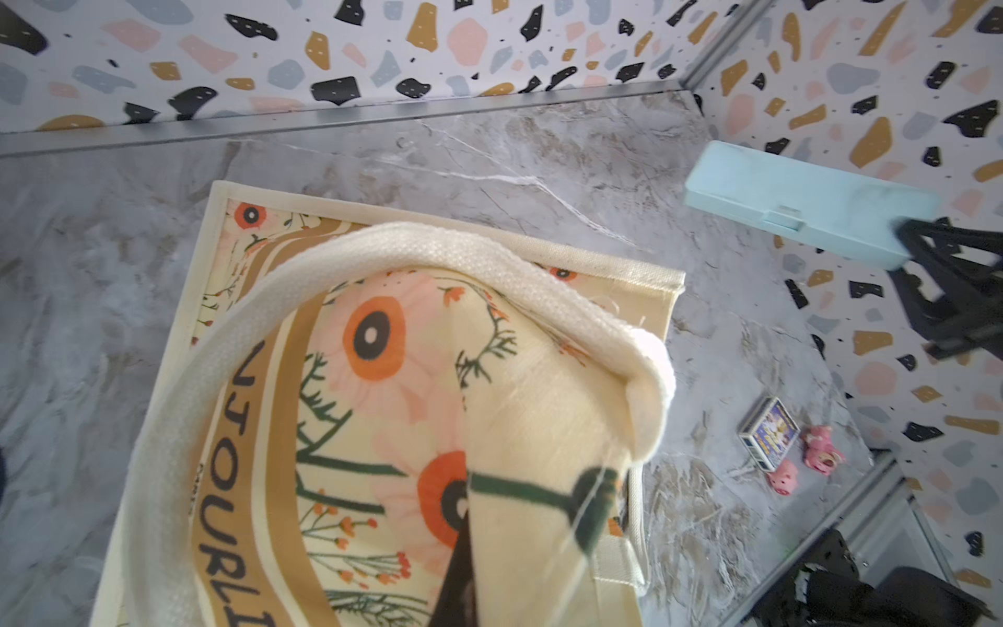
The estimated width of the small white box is 3.0in.
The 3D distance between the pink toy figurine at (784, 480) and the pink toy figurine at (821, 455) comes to 3.5in.
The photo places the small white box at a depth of 20.4in.
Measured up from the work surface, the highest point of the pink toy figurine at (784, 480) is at 0.6in.
